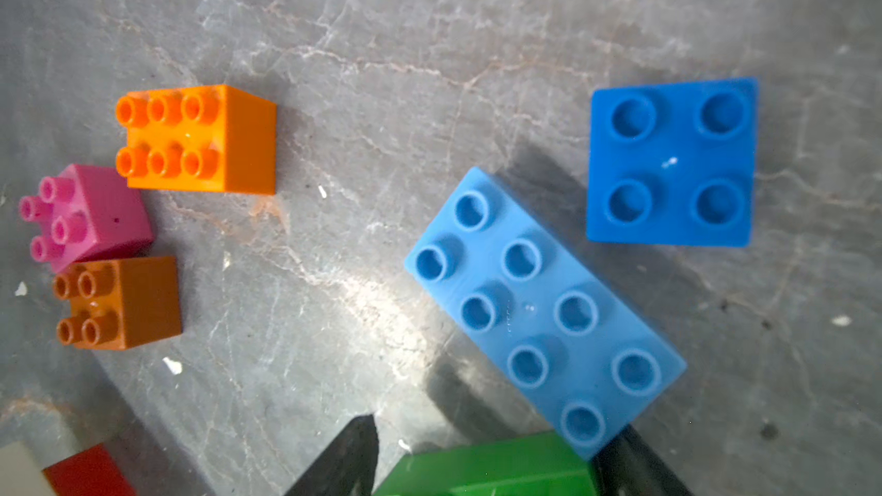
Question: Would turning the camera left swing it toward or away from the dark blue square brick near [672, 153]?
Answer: Away from

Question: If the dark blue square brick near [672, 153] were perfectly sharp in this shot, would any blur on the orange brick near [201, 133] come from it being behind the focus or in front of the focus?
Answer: Behind the focus

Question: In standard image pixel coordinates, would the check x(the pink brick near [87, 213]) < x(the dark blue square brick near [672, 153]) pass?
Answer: Yes

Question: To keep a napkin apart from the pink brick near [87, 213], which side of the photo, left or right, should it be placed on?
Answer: Right

